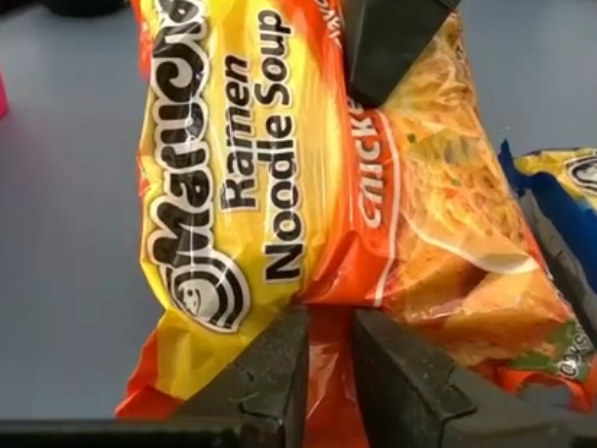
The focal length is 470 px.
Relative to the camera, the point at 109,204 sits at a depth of 19.9 centimeters.
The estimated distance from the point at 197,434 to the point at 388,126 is 9.6 centimeters.
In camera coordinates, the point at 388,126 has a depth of 11.6 centimeters.
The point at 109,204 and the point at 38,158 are 5.6 centimeters apart.
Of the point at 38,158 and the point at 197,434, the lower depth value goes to the point at 197,434.
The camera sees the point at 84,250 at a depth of 17.7 centimeters.
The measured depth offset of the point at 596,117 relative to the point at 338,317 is 16.0 centimeters.
